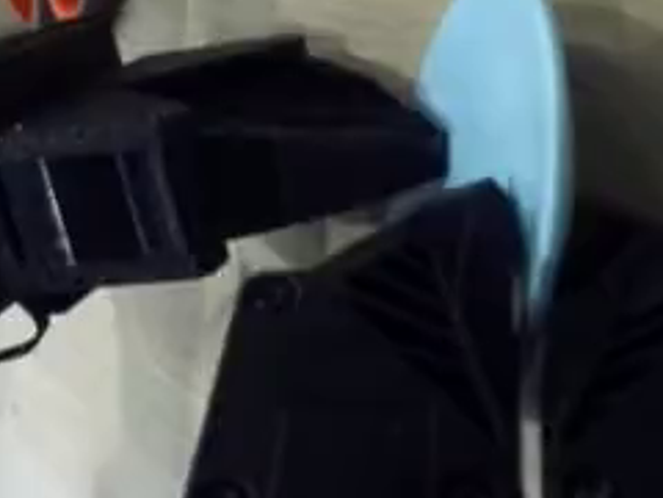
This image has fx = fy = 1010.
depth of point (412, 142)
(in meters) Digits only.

0.24

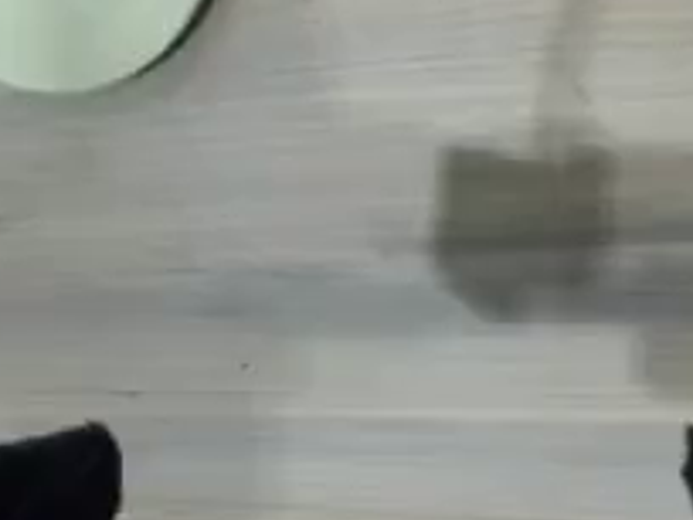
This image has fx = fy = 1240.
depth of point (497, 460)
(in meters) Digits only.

0.40

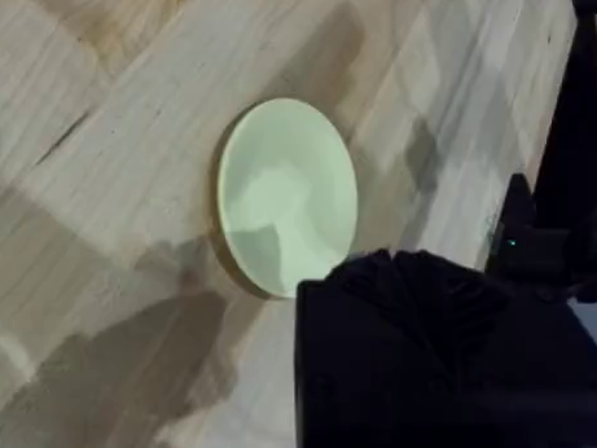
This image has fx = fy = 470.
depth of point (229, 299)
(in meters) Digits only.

0.25

